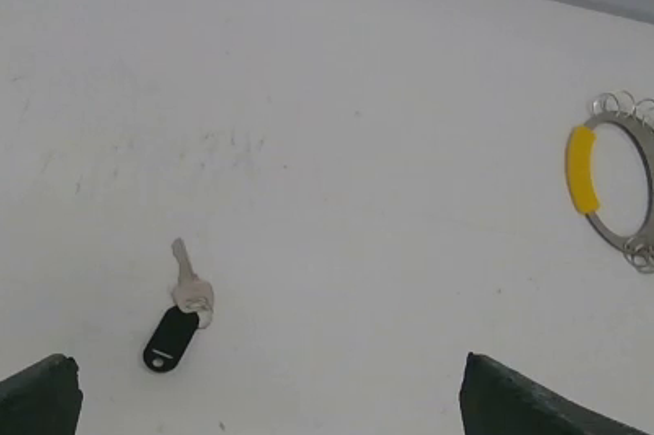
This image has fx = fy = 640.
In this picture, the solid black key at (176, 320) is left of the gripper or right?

Left.

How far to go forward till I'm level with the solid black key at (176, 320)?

Roughly 151 mm.

